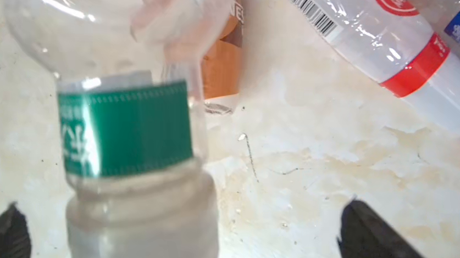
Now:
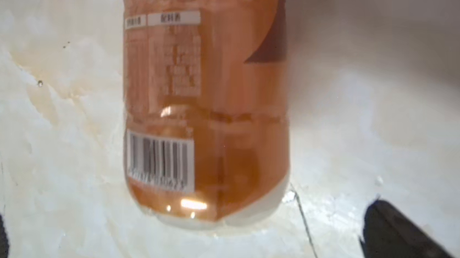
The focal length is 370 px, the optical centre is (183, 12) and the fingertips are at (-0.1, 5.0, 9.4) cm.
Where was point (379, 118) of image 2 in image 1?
[288, 92]
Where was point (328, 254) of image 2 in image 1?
[260, 169]
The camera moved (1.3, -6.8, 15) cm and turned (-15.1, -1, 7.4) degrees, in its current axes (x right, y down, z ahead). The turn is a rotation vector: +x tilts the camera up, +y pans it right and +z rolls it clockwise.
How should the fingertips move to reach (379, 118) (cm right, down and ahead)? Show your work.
Same point in image 1: (288, 92)
Lens distortion: small
With the camera's turn undone = (288, 92) rotated by (15.1, 1, -7.4) degrees = (296, -21)
Shift in y = -21 - 118 = -139 px
Pixels from centre = -21 - 12 = -33 px
Depth = (focal length × move down - pixels from centre × move ahead) / shift = (370 × (-6.8) - (-33) × 15) / (-139) = (-2516 - (-495)) / (-139) = -2021 / (-139) = 14.5 cm
Right of the camera ≈ 7.7 cm
Down from the camera ≈ 3.9 cm
From the fingertips = (right, down, depth) - fingertips = (7.7, 3.9, 14.5) - (-0.1, 5.0, 9.4) = (7.8, -1.1, 5.1) cm
If I closed now, would that point be between the fingertips? no
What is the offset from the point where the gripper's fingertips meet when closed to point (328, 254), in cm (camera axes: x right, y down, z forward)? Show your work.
Same point in image 1: (260, 169)
Lens distortion: small
With the camera's turn undone = (260, 169) rotated by (15.1, 1, -7.4) degrees = (274, 53)
Shift in y = 53 - 254 = -201 px
Pixels from centre = 53 - 12 = 41 px
Depth = (focal length × move down - pixels from centre × move ahead) / shift = (370 × (-6.8) - 41 × 15) / (-201) = (-2516 - 615) / (-201) = -3131 / (-201) = 15.6 cm
Right of the camera ≈ 6.1 cm
Down from the camera ≈ 9.6 cm
From the fingertips = (right, down, depth) - fingertips = (6.1, 9.6, 15.6) - (-0.1, 5.0, 9.4) = (6.2, 4.6, 6.2) cm
If I closed now, would that point be between the fingertips? no
